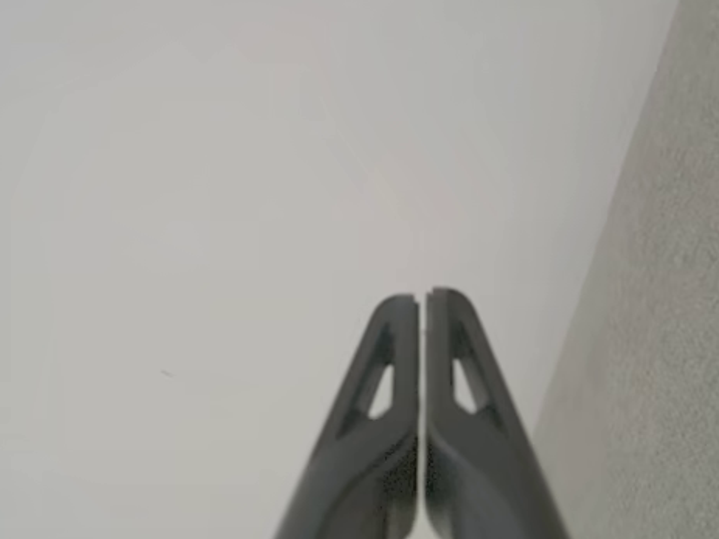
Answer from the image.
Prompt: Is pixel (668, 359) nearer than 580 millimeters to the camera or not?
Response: Yes.

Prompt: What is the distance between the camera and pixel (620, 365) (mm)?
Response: 369

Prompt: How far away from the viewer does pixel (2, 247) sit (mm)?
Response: 592

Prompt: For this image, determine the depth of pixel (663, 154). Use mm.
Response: 347

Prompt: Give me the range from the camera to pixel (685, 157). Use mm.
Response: 317

